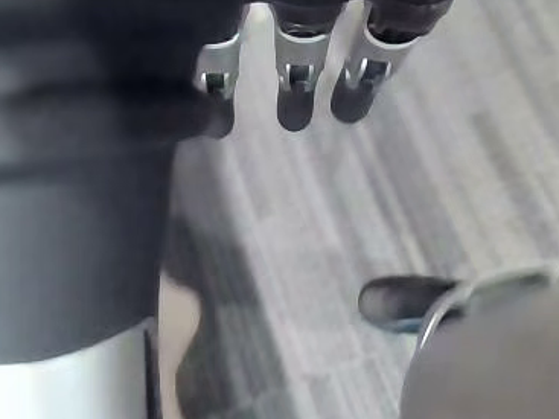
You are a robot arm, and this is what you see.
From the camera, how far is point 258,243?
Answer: Point 258,243 is at a depth of 65.1 centimeters.
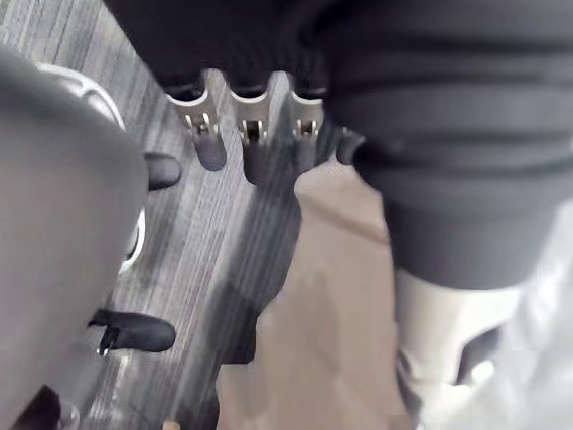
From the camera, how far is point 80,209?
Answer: Point 80,209 is at a depth of 14.4 centimeters.
